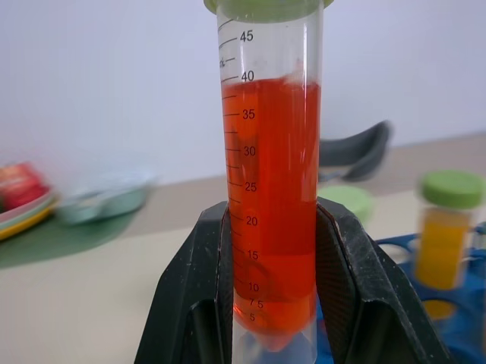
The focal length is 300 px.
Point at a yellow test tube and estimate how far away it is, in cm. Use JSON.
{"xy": [452, 193], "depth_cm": 17.4}
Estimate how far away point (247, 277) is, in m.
0.089
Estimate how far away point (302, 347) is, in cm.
9.6
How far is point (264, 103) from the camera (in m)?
0.075
